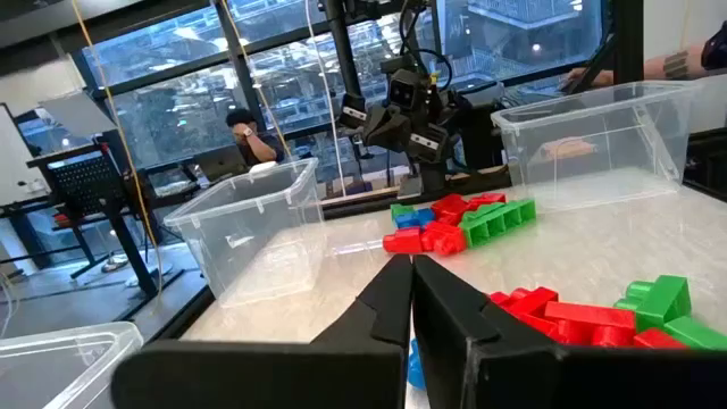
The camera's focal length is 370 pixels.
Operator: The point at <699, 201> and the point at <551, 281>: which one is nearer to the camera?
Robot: point at <551, 281>
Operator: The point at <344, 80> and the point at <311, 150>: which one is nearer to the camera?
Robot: point at <344, 80>
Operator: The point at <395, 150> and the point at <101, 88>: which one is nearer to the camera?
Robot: point at <395, 150>
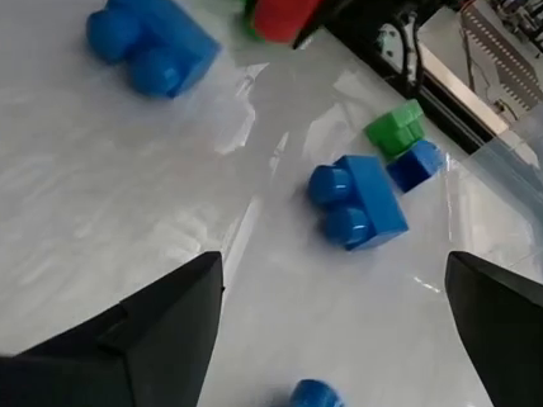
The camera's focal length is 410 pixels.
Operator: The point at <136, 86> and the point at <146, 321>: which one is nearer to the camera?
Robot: point at <146, 321>
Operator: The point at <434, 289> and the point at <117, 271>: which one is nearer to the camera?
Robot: point at <117, 271>
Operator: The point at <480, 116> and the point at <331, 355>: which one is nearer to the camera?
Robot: point at <331, 355>
